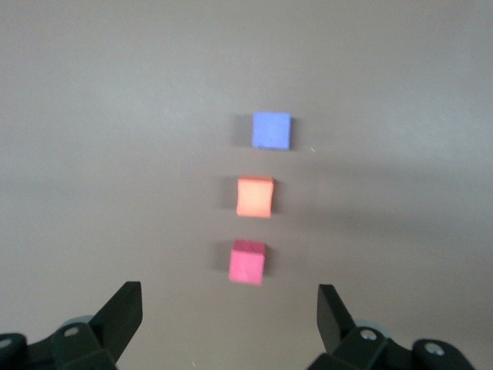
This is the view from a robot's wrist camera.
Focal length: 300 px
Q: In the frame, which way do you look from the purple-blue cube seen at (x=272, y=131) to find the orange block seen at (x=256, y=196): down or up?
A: down
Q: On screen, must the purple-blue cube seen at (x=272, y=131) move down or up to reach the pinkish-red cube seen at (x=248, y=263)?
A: down
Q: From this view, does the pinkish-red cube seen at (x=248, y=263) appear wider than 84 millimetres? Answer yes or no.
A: no
